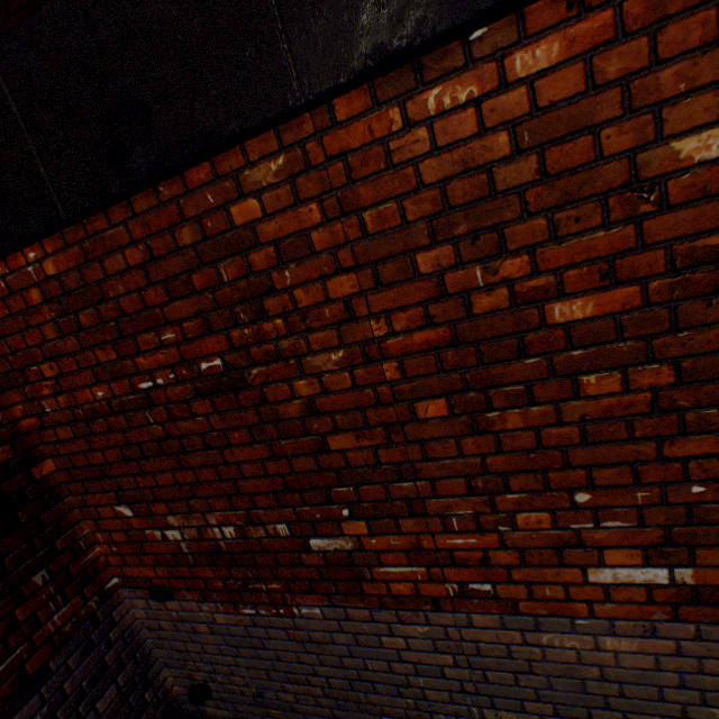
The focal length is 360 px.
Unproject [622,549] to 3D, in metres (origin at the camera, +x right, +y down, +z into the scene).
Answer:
(1.10, 0.79, 1.50)

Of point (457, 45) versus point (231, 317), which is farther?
point (231, 317)

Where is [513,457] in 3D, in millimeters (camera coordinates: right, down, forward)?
(645, 410, 1500)

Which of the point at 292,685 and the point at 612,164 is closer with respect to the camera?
the point at 612,164

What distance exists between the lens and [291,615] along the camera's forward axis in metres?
2.20

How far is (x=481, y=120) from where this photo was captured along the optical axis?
3.84 ft

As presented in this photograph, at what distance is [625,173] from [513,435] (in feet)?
3.19

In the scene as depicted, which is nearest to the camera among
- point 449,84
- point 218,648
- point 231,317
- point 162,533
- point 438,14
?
point 438,14

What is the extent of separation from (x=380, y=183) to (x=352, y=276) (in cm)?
35

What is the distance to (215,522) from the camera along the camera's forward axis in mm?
2129

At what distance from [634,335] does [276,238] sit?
1376 millimetres

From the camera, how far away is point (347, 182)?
1.34 metres

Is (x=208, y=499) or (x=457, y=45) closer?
(x=457, y=45)

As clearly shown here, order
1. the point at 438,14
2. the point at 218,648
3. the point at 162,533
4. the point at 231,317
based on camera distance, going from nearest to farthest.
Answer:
the point at 438,14
the point at 231,317
the point at 162,533
the point at 218,648

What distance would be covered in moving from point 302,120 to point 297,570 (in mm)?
2219

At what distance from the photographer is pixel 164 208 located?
1576mm

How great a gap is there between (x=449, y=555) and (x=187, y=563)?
5.57ft

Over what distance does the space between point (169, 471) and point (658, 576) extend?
2.44 metres

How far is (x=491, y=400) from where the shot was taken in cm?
145

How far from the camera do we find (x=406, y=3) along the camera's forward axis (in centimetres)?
108

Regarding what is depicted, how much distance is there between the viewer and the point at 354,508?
1812mm

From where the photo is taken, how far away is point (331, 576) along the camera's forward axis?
201cm

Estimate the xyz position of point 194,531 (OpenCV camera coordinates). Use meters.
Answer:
(-1.01, 1.06, 2.20)
